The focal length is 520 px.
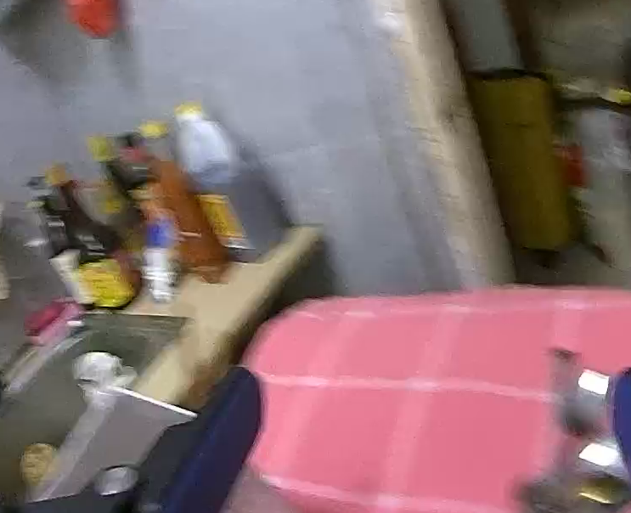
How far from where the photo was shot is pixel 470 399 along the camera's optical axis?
37.4 centimetres

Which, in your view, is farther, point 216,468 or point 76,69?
point 76,69

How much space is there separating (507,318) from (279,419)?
0.220 m

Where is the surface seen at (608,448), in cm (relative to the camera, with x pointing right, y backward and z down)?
(18.6, -28.7, 13.1)

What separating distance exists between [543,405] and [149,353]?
50.9 centimetres

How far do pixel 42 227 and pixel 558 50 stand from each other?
5.483 ft

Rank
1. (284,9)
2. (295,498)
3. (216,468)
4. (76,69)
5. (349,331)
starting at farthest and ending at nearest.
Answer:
(76,69) → (284,9) → (349,331) → (295,498) → (216,468)

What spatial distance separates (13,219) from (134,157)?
0.292 metres

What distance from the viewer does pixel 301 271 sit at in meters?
0.878

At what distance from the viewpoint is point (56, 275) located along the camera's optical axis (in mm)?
965

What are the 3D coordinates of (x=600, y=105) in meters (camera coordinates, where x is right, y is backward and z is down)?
(0.920, -1.480, -0.503)

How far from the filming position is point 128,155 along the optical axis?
868 millimetres

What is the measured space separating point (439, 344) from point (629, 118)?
132.8 cm

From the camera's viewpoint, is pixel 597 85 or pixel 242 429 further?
pixel 597 85

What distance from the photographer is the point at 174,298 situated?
796mm

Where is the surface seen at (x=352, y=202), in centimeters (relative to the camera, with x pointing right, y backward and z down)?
(5.3, -75.9, -7.8)

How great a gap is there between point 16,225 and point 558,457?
972 millimetres

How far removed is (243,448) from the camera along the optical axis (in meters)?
0.104

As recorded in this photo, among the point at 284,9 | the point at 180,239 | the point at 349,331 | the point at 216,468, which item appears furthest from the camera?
the point at 180,239

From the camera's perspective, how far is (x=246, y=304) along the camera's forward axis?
2.252ft

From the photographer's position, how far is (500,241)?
29.73 inches

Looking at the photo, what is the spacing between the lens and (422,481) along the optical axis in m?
0.338

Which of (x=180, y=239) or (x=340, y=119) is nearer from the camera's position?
(x=340, y=119)
